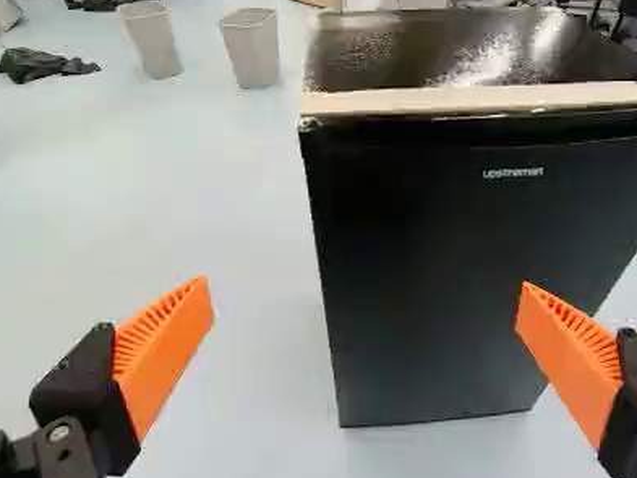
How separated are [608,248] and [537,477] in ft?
1.848

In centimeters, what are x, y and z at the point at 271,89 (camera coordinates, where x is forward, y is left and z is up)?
(218.4, 26.2, 84.7)

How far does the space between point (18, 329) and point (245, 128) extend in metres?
1.149

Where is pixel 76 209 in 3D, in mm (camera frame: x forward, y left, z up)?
(1581, 901, 116)

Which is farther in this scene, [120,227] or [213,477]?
[120,227]

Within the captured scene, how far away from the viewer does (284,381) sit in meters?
1.001

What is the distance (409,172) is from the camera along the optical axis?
41.7 cm

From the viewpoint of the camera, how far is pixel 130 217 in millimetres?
1512

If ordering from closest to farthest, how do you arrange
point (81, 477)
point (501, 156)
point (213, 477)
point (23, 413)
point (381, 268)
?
1. point (81, 477)
2. point (501, 156)
3. point (381, 268)
4. point (213, 477)
5. point (23, 413)

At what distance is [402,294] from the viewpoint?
0.571 meters

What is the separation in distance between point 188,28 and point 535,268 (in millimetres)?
3431

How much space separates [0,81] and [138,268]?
2271 mm

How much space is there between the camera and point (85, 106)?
88.82 inches

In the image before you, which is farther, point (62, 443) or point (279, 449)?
point (279, 449)

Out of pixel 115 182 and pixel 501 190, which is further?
pixel 115 182

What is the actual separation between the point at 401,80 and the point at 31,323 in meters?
1.258

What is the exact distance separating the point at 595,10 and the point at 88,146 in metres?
2.667

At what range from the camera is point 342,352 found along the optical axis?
0.695 m

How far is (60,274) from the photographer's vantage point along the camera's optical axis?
1345mm

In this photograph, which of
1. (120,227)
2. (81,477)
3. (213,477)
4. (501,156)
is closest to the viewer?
(81,477)

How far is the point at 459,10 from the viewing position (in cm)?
64.7

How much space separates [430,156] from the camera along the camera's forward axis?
0.400 m

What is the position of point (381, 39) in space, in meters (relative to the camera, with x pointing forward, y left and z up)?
(0.555, -0.096, 0.302)
